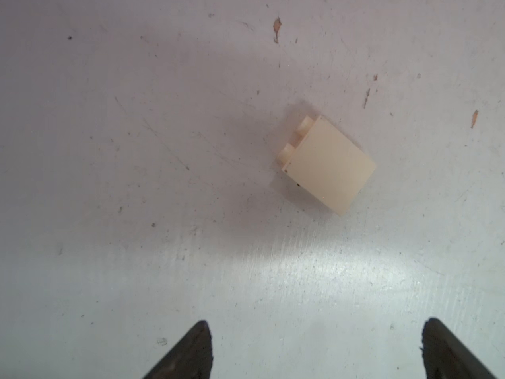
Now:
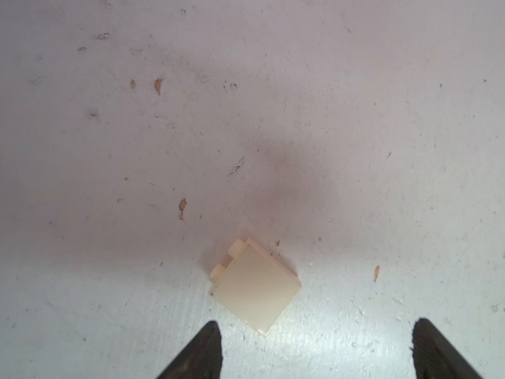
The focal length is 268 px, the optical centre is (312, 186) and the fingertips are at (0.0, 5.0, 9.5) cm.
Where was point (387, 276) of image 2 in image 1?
[485, 122]
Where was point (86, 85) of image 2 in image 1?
out of view
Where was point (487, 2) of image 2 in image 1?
out of view
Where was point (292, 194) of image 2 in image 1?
[392, 21]
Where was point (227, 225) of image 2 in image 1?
[323, 53]
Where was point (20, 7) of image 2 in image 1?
out of view
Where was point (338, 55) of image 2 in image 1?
out of view
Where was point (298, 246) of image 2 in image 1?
[397, 82]
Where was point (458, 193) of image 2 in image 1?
out of view
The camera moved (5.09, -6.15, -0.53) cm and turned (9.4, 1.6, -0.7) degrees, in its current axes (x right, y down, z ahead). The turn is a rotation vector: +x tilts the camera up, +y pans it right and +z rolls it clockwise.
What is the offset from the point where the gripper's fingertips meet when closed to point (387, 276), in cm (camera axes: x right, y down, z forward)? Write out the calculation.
In image 1: (485, 122)
Lens distortion: small, but non-square pixels can throw off triangulation
Depth by eye ≈ 17.1 cm
Right of the camera ≈ 4.8 cm
Down from the camera ≈ 5.4 cm
Offset = (right, down, depth) − fingertips = (4.8, 5.4, 17.1) − (0.0, 5.0, 9.5) = (4.8, 0.4, 7.6) cm
Is that point where the fingertips would close? no
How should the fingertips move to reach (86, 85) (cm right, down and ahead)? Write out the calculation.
In image 1: out of view, so can't triangulate
Depth by eye ≈ 13.8 cm
Right of the camera ≈ -11.7 cm
Down from the camera ≈ -4.9 cm
Offset = (right, down, depth) − fingertips = (-11.7, -4.9, 13.8) − (0.0, 5.0, 9.5) = (-11.7, -9.9, 4.3) cm
Is that point where the fingertips would close? no
